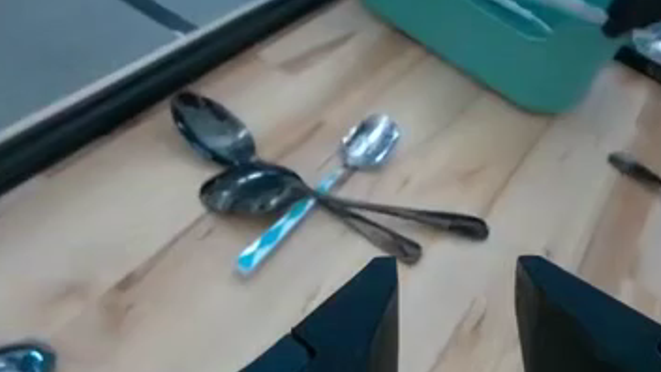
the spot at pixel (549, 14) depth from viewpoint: 63 cm.
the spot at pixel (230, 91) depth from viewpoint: 49 cm.
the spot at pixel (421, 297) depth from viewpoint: 39 cm.
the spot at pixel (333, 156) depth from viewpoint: 47 cm.
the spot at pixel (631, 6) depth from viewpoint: 37 cm.
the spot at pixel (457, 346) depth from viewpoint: 37 cm.
